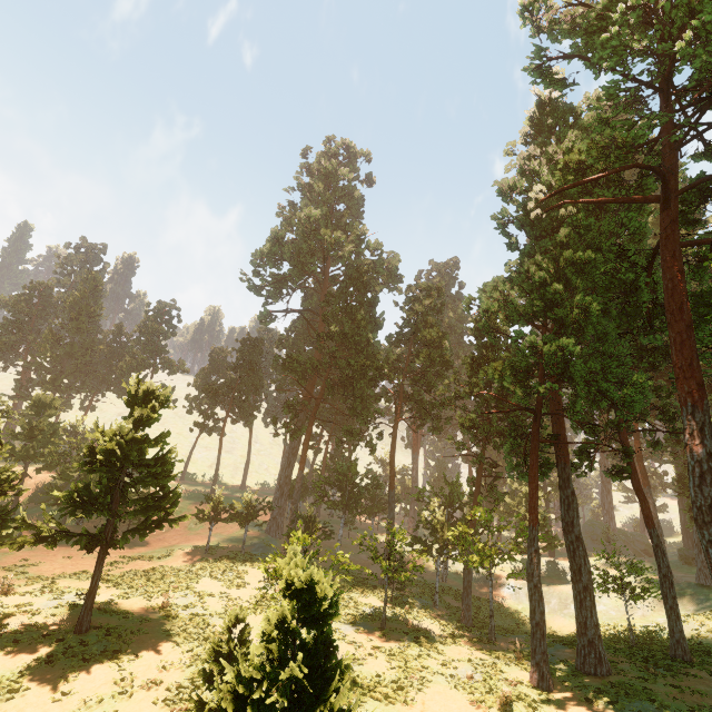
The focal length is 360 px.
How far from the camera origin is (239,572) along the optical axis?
26.0 meters

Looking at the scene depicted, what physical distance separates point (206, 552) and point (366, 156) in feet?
176

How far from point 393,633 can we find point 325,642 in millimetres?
15968

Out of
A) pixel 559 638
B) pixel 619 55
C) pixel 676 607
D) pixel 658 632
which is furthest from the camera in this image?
pixel 658 632

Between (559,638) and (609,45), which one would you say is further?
(559,638)

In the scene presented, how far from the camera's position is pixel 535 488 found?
57.8 ft

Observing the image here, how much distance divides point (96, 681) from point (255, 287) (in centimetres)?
3516

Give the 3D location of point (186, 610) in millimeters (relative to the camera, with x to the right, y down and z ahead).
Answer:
(-9070, 13590, 19031)

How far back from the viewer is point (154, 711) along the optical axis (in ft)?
39.5

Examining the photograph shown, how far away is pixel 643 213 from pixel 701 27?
1384cm

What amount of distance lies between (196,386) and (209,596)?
153 feet

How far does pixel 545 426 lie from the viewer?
20.3 meters

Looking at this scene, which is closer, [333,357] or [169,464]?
[169,464]

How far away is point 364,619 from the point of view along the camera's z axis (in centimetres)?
2169

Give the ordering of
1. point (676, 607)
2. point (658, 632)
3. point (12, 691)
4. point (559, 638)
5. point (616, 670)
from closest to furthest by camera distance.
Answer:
point (12, 691) → point (616, 670) → point (676, 607) → point (559, 638) → point (658, 632)

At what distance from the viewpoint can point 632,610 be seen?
2848 centimetres

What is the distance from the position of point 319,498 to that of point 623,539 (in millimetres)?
45296

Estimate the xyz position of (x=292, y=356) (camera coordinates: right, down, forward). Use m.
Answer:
(-6.86, 0.06, 38.16)

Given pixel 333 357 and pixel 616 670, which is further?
pixel 333 357

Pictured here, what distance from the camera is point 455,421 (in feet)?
192

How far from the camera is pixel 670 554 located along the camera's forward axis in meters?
48.7

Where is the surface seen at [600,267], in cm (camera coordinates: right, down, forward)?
(1246, -451, 1817)

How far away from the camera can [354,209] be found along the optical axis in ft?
165
